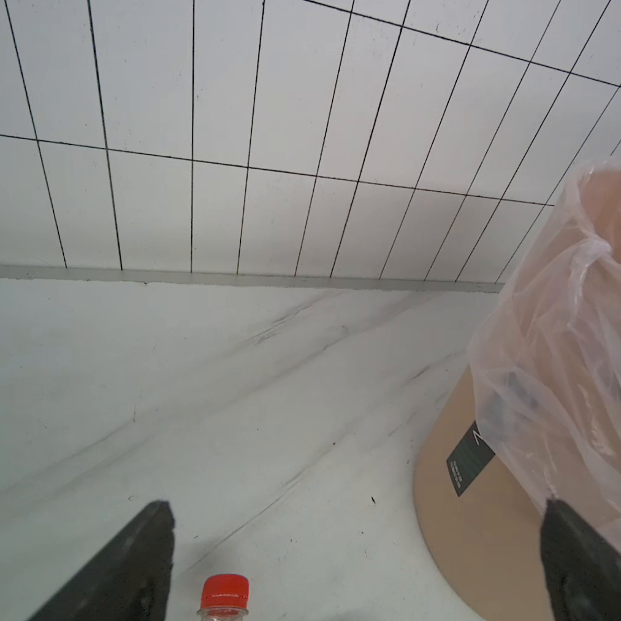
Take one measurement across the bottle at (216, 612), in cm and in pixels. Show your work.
Real span ≈ 3.1 cm
Edges: (198, 610), (244, 616)
Apparent span = √((244 − 198)² + (616 − 610)²) = 46 px
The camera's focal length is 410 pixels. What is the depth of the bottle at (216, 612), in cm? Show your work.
Depth = focal length × real span / apparent span = 410 × 3.1 / 46 = 27.6 cm
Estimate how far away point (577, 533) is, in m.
0.079
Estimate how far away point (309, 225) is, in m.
0.523
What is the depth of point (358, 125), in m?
0.451
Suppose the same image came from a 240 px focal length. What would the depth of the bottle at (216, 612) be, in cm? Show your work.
Depth = focal length × real span / apparent span = 240 × 3.1 / 46 = 16.2 cm
